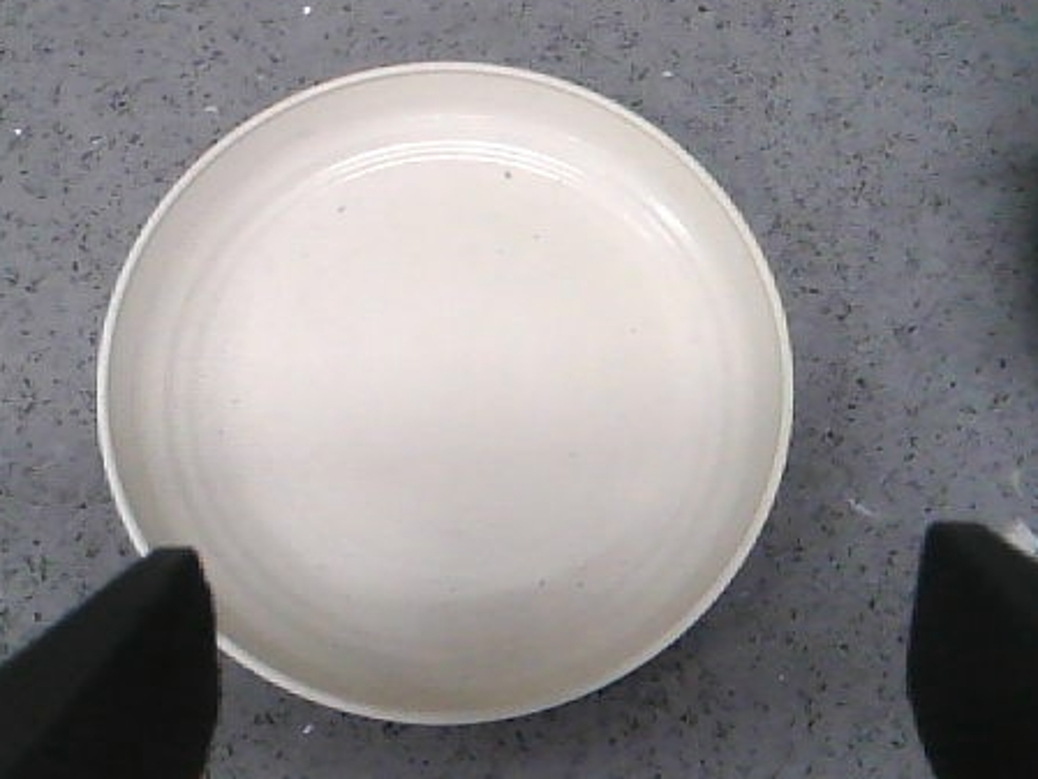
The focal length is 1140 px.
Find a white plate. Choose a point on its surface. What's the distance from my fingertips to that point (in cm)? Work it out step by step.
Where the fingertips would meet: pixel (564, 610), depth ~ 12.0 cm
White plate: pixel (449, 396), depth ~ 34.8 cm
Forward = object depth - fingertip depth = 34.8 - 12.0 = 22.8 cm
Right of the fingertips ~ -3.5 cm
Down from the fingertips ~ -0.8 cm
Total distance = sqrt(forward**2 + right**2 + down**2) = sqrt(22.8**2 + (-3.5)**2 + (-0.8)**2) = 23.1 cm
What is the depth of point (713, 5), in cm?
41.7
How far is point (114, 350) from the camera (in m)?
0.324
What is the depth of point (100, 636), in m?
0.094
